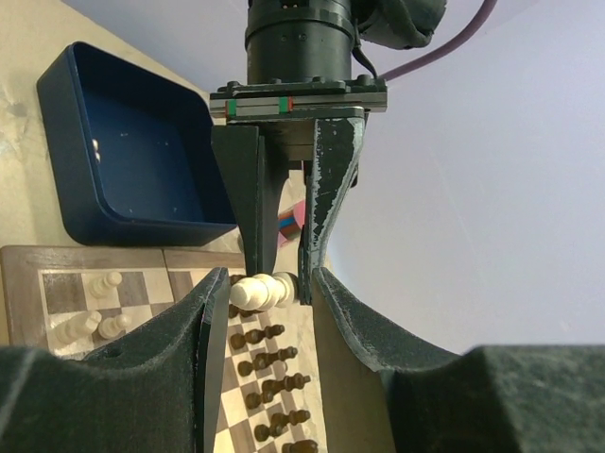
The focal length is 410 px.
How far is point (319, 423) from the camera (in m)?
0.53
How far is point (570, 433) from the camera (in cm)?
3.0
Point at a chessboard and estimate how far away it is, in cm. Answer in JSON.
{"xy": [42, 277], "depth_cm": 29.6}
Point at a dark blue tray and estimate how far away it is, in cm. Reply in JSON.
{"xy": [142, 195], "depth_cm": 44.2}
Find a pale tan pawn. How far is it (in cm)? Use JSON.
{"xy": [103, 283], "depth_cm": 32.9}
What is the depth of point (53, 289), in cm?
30.0
